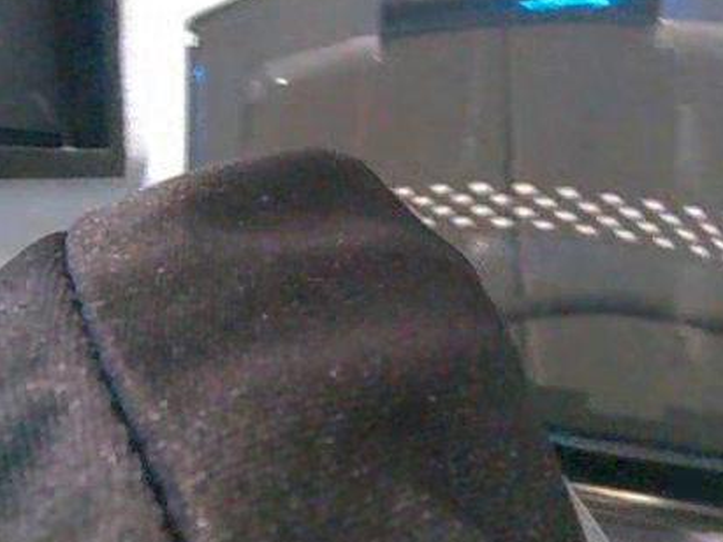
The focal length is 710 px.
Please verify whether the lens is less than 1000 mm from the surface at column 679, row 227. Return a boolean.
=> True
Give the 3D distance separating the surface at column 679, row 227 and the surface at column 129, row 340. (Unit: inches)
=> 15.1 in.
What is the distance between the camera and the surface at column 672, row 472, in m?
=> 0.384 m.
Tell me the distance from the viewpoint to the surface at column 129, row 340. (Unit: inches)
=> 2.6 in.
